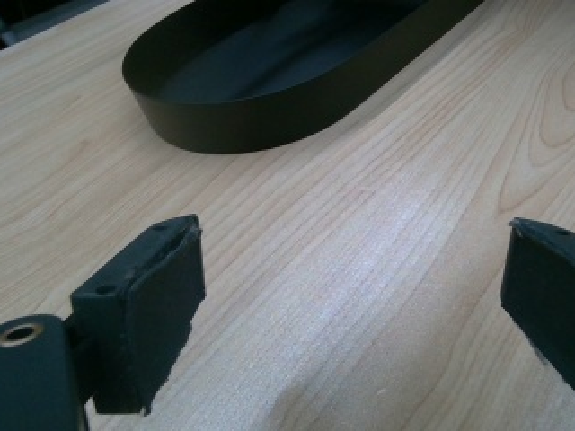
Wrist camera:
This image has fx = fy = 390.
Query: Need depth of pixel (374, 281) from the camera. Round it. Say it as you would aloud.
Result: fourteen centimetres
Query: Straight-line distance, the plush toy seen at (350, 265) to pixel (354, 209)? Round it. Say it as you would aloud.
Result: plush toy not visible
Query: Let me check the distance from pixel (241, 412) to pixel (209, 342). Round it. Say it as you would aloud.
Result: three centimetres
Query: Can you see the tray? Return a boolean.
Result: true
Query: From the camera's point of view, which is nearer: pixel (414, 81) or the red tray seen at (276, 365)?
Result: no red tray in view
